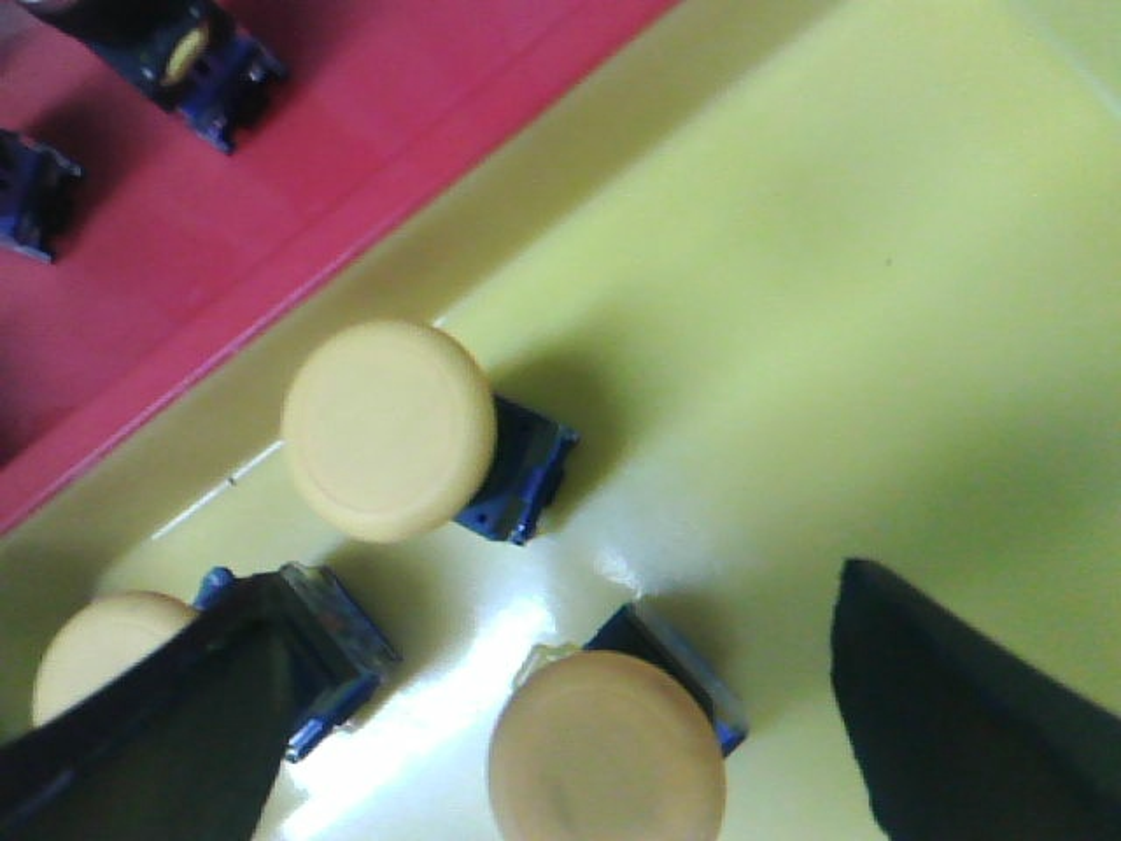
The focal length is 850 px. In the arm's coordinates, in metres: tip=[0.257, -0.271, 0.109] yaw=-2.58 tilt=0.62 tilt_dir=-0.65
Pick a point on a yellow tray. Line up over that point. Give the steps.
Yellow tray: pixel (843, 296)
Spot straight below the gripper: (641, 619)
Error right in the picture ≈ 0.048 m
Error up in the picture ≈ 0.073 m
Picture right, in the arm's axes = (cos(yaw), sin(yaw)) = (cos(-2.58), sin(-2.58)) = (-0.846, -0.533)
Picture up, in the arm's axes = (-sin(yaw), cos(yaw)) = (0.533, -0.846)
Move = error right × picture right + error up × picture up = 0.048 × (-0.846, -0.533) + 0.073 × (0.533, -0.846) = (-0.002, -0.087) m
Goal = tip + move = (0.257, -0.271) + (-0.002, -0.087) = (0.255, -0.358) m
Distance to move = √((-0.002)² + (-0.087)²) = 0.087 m
Lined up before moving (within 0.02 m)? 0.087 ≥ 0.02, so no
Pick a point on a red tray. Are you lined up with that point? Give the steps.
Red tray: pixel (263, 177)
Spot straight below the gripper: (641, 619)
Error right in the picture ≈ -0.106 m
Error up in the picture ≈ 0.123 m
Picture right, in the arm's axes = (cos(yaw), sin(yaw)) = (cos(-2.58), sin(-2.58)) = (-0.846, -0.533)
Picture up, in the arm's axes = (-sin(yaw), cos(yaw)) = (0.533, -0.846)
Move = error right × picture right + error up × picture up = -0.106 × (-0.846, -0.533) + 0.123 × (0.533, -0.846) = (0.155, -0.048) m
Goal = tip + move = (0.257, -0.271) + (0.155, -0.048) = (0.412, -0.319) m
Distance to move = √(0.155² + (-0.048)²) = 0.162 m
Lined up (within 0.02 m)? 0.162 ≥ 0.02, so no
